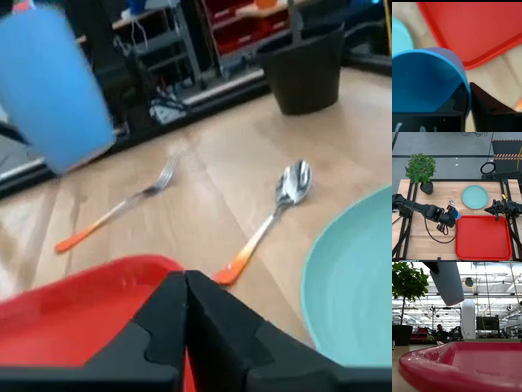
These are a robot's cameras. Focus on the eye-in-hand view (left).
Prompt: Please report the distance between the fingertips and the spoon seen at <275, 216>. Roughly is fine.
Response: approx. 0.28 meters

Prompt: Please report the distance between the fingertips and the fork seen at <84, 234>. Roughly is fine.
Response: approx. 0.38 meters

